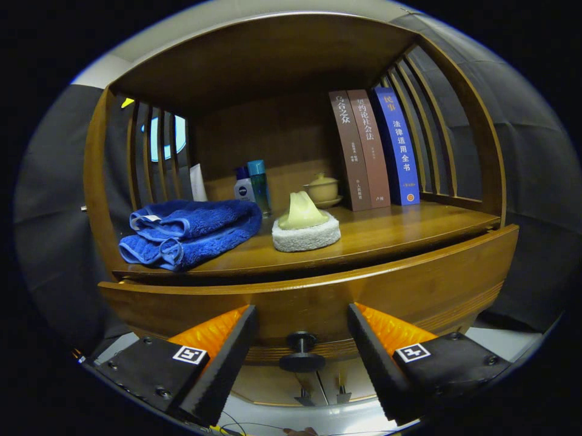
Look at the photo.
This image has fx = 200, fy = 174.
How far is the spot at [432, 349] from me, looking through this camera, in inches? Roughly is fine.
That's 2 in.
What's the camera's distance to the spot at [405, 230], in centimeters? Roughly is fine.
I'd say 19 cm.
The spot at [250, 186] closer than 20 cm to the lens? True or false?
false
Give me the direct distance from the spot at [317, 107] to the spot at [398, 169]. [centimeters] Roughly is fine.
It's about 31 cm.
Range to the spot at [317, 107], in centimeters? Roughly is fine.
About 45 cm.
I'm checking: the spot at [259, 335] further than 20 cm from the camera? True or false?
false
